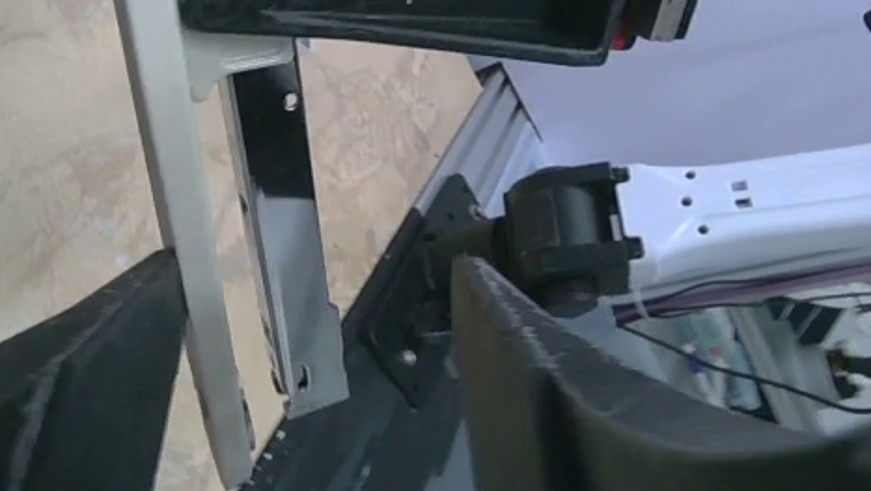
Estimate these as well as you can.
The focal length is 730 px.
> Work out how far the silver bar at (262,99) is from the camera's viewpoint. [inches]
Roughly 5.8 inches.
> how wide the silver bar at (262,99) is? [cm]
Roughly 1.6 centimeters.
